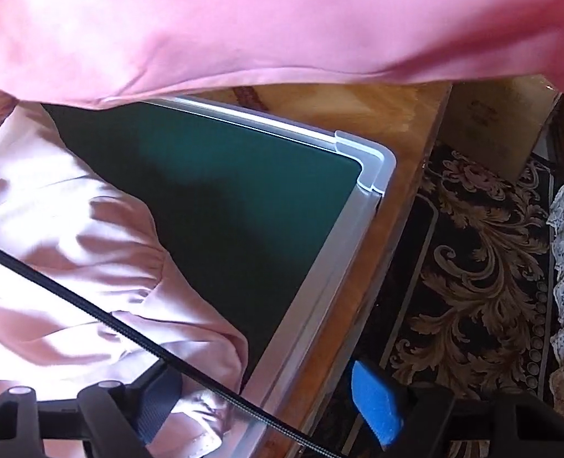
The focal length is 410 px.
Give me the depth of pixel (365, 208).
Maybe 23.4 centimetres.
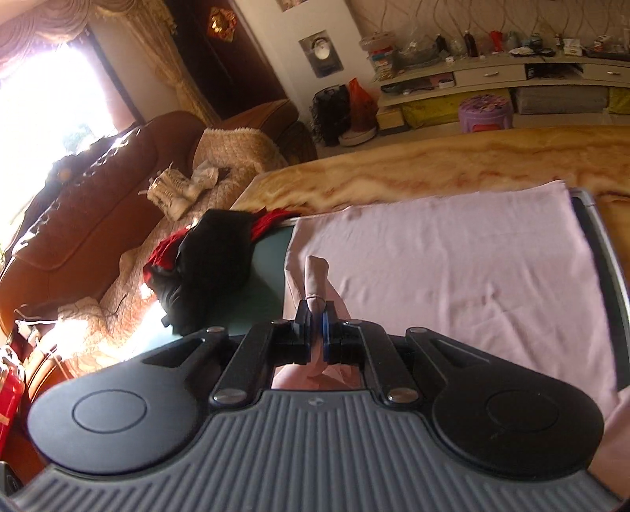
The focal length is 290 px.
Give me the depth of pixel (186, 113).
Maybe 172.1 centimetres.
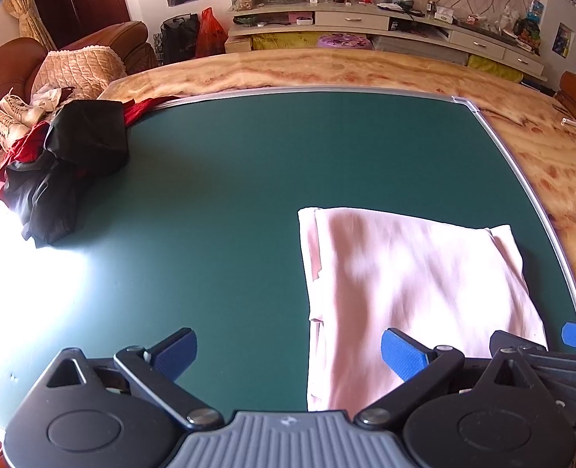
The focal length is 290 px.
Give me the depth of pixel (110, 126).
Maybe 41.9 centimetres.
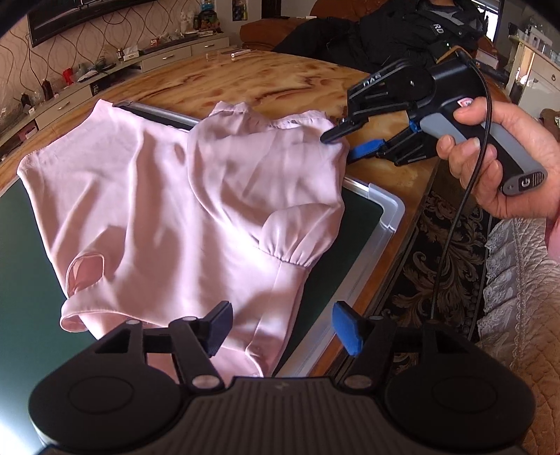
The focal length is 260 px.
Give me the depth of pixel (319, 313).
Maybe 18.2 centimetres.
